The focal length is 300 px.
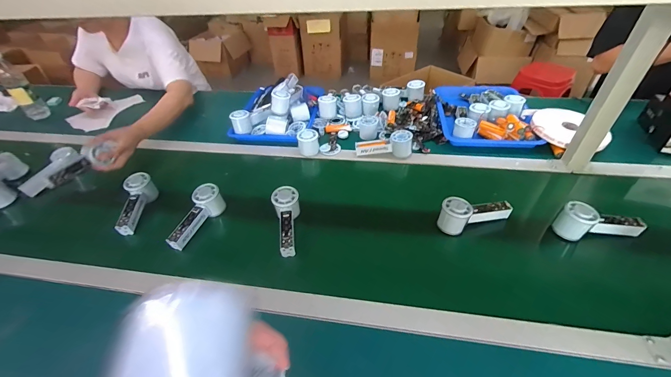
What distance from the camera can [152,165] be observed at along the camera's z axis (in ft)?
2.921

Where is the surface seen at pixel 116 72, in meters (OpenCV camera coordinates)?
(-0.754, -0.398, 1.042)

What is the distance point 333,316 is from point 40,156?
0.942 m

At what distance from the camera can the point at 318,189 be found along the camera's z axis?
90.8 centimetres

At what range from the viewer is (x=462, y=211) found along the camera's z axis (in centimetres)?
58.4

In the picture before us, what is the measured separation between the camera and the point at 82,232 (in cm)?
85.7

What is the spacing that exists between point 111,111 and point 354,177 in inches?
33.09

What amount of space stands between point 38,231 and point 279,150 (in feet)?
2.120

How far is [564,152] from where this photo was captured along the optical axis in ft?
2.429

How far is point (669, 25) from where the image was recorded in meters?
0.508

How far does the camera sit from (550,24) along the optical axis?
2.073 metres

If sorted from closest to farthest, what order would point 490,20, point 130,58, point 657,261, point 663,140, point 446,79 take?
point 663,140 → point 657,261 → point 130,58 → point 446,79 → point 490,20

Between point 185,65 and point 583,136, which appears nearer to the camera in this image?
point 583,136

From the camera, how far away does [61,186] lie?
77.2 cm

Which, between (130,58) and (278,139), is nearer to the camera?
(278,139)

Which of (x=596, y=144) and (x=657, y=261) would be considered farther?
(x=657, y=261)

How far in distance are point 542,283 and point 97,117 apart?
150.3 cm

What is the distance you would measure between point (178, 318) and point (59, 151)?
0.925 m

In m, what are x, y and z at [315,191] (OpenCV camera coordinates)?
(-0.061, 0.010, 0.910)

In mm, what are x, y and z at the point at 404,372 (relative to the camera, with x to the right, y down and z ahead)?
(102, 269, 444)

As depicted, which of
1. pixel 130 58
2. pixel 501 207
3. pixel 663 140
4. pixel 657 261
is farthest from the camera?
pixel 130 58

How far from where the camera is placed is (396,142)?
777 mm

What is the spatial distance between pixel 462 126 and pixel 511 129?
4.57 inches
